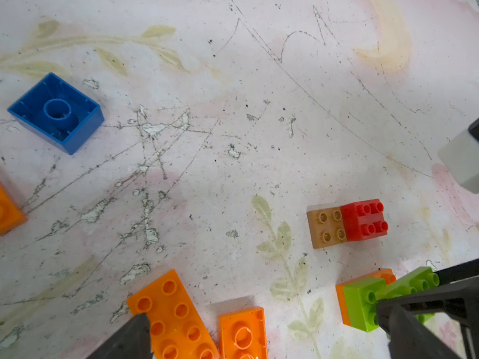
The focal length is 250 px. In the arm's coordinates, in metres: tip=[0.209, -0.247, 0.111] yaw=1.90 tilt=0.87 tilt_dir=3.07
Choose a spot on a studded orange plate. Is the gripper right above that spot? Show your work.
Studded orange plate: pixel (185, 352)
Spot straight below the gripper: (213, 301)
Offset right in the image ≈ -0.018 m
Offset up in the image ≈ -0.027 m
Image right, in the arm's axes = (cos(yaw), sin(yaw)) = (cos(1.90), sin(1.90)) = (-0.323, 0.946)
Image up, in the arm's axes = (-sin(yaw), cos(yaw)) = (-0.946, -0.323)
Move = offset right × image right + offset up × image up = -0.018 × (-0.323, 0.946) + (-0.027) × (-0.946, -0.323) = (0.031, -0.008) m
Goal = tip + move = (0.209, -0.247) + (0.031, -0.008) = (0.240, -0.255) m
Distance to move = √(0.031² + (-0.008)²) = 0.032 m
Lined up (within 0.02 m)? 0.032 ≥ 0.02, so no
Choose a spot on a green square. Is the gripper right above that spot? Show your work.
Green square: pixel (360, 292)
Spot straight below the gripper: (213, 301)
Offset right in the image ≈ 0.111 m
Offset up in the image ≈ 0.004 m
Image right, in the arm's axes = (cos(yaw), sin(yaw)) = (cos(1.90), sin(1.90)) = (-0.323, 0.946)
Image up, in the arm's axes = (-sin(yaw), cos(yaw)) = (-0.946, -0.323)
Move = offset right × image right + offset up × image up = 0.111 × (-0.323, 0.946) + 0.004 × (-0.946, -0.323) = (-0.040, 0.104) m
Goal = tip + move = (0.209, -0.247) + (-0.040, 0.104) = (0.169, -0.143) m
Distance to move = √((-0.040)² + 0.104²) = 0.111 m
Lined up (within 0.02 m)? 0.111 ≥ 0.02, so no
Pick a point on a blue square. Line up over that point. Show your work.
Blue square: pixel (53, 110)
Spot straight below the gripper: (213, 301)
Offset right in the image ≈ -0.109 m
Offset up in the image ≈ 0.107 m
Image right, in the arm's axes = (cos(yaw), sin(yaw)) = (cos(1.90), sin(1.90)) = (-0.323, 0.946)
Image up, in the arm's axes = (-sin(yaw), cos(yaw)) = (-0.946, -0.323)
Move = offset right × image right + offset up × image up = -0.109 × (-0.323, 0.946) + 0.107 × (-0.946, -0.323) = (-0.066, -0.138) m
Goal = tip + move = (0.209, -0.247) + (-0.066, -0.138) = (0.143, -0.385) m
Distance to move = √((-0.066)² + (-0.138)²) = 0.153 m
Lined up before the move (within 0.02 m)? 0.153 ≥ 0.02, so no
